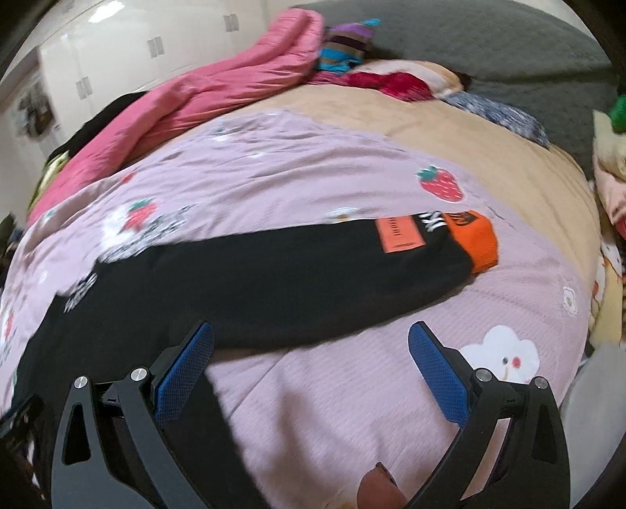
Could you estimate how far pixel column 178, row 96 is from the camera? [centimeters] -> 64.2cm.
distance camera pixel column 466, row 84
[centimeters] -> 63.9cm.
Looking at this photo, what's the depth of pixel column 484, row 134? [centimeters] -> 43.4cm.
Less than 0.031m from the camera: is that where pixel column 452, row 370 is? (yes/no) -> No.
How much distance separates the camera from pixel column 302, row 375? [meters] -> 0.162m.
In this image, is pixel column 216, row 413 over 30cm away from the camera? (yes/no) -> No.
